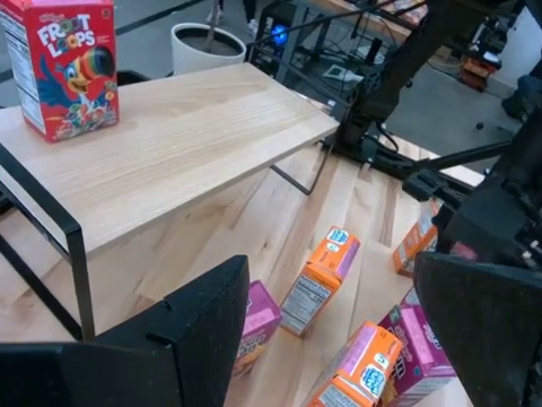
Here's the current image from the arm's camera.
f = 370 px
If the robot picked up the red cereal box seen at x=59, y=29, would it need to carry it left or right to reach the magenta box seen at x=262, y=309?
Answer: right
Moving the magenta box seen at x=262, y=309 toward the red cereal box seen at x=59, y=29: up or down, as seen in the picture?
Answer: up
